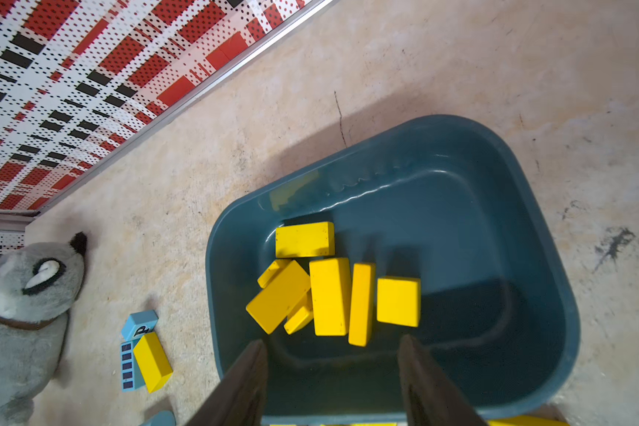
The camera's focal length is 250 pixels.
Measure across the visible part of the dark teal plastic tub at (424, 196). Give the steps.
Actual span ≈ 24.4 cm
Edges: (216, 364), (549, 235)
Span in pixels = √((549 - 216)² + (364 - 235)²) = 357 px
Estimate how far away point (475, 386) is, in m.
0.147
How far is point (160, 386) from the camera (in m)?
0.316
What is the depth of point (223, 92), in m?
0.343
